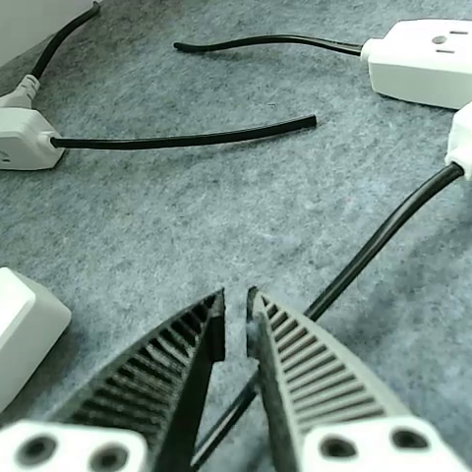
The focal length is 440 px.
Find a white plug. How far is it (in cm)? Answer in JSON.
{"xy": [440, 63], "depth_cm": 16.1}
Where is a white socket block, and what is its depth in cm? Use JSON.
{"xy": [9, 138], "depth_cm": 21.4}
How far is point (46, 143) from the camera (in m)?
0.22
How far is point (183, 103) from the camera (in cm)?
23.1
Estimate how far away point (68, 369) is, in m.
0.15
